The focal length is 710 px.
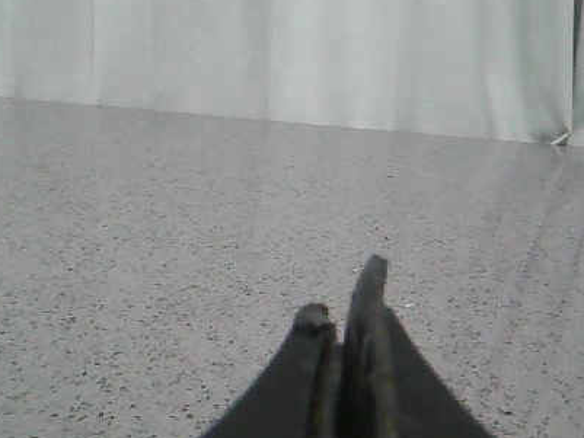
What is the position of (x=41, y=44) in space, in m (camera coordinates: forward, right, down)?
(0.767, -0.259, -0.182)

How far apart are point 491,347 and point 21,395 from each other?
0.209 metres

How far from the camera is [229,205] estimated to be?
1.705 ft

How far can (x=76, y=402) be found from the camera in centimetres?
28.8

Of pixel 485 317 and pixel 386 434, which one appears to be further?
pixel 485 317

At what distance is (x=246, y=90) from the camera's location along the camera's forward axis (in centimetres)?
78.7

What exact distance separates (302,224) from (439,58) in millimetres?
360

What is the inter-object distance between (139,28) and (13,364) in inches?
20.41

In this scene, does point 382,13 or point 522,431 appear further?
point 382,13

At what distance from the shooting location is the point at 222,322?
35.4cm

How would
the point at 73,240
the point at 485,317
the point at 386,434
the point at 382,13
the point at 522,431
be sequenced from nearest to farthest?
the point at 386,434, the point at 522,431, the point at 485,317, the point at 73,240, the point at 382,13

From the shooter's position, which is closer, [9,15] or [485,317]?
[485,317]

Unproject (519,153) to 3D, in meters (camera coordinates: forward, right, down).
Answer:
(0.742, 0.242, -0.070)

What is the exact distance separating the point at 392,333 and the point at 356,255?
1.125 feet

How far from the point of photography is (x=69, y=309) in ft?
1.180

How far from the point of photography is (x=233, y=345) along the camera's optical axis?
33.4 centimetres

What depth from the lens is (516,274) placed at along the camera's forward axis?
1.418 feet

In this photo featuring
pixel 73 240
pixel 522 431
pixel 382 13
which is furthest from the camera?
pixel 382 13

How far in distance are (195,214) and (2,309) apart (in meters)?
0.166

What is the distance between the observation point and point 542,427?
287 millimetres

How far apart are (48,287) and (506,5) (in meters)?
0.566

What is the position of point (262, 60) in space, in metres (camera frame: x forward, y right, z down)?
(0.775, -0.031, -0.172)

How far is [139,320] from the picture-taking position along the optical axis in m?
0.351
